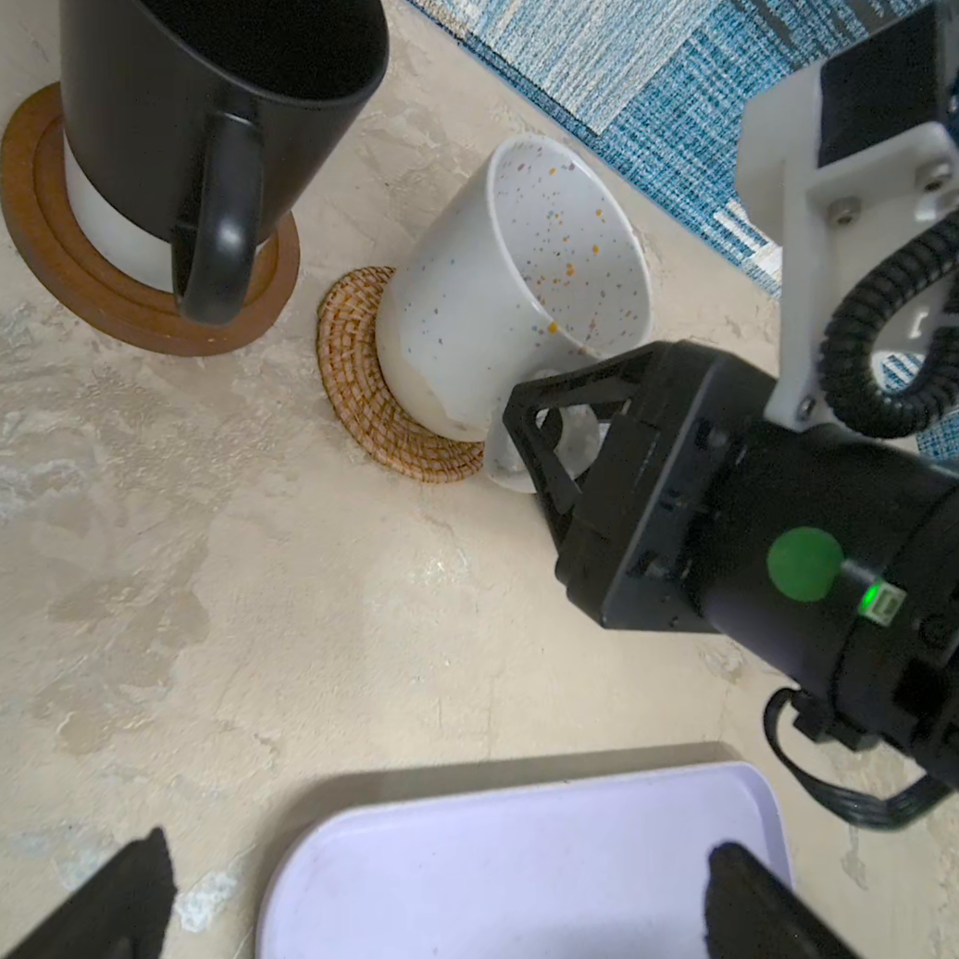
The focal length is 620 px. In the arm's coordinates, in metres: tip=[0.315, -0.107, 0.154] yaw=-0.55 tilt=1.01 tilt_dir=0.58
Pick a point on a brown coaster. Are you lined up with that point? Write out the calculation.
Brown coaster: pixel (425, 455)
Where the gripper would land, going straight down: (188, 845)
Error right in the image ≈ 0.084 m
Error up in the image ≈ 0.152 m
Image right, in the arm's axes = (cos(yaw), sin(yaw)) = (cos(-0.55), sin(-0.55)) = (0.853, -0.523)
Image up, in the arm's axes = (-sin(yaw), cos(yaw)) = (0.523, 0.853)
Move = error right × image right + error up × image up = 0.084 × (0.853, -0.523) + 0.152 × (0.523, 0.853) = (0.151, 0.086) m
Target = tip + move = (0.315, -0.107) + (0.151, 0.086) = (0.466, -0.021) m
Length of the move = √(0.151² + 0.086²) = 0.174 m
Lined up (within 0.02 m)? 0.174 ≥ 0.02, so no
